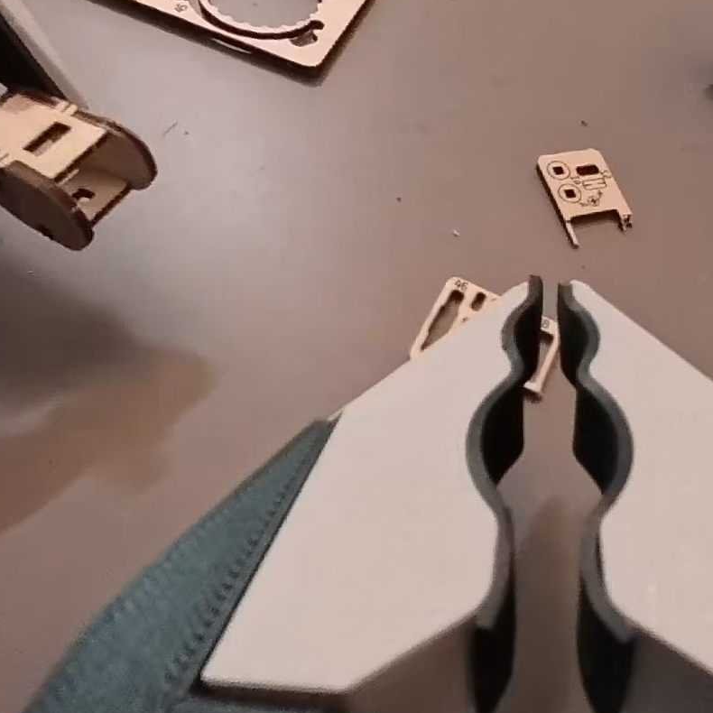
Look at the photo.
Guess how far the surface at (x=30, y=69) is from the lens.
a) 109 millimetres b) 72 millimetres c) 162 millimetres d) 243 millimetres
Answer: c)
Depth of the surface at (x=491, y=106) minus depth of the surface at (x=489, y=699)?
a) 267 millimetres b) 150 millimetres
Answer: b)
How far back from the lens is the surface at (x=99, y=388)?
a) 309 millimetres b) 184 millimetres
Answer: b)
